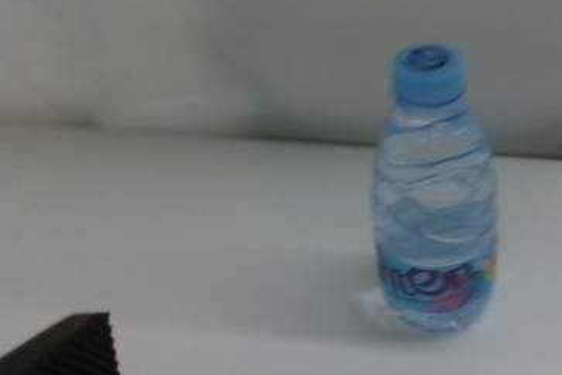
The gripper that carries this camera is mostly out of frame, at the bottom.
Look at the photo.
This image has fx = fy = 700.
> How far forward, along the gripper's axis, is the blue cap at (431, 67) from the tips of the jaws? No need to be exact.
191 mm
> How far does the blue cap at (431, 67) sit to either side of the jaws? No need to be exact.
14 mm to the right
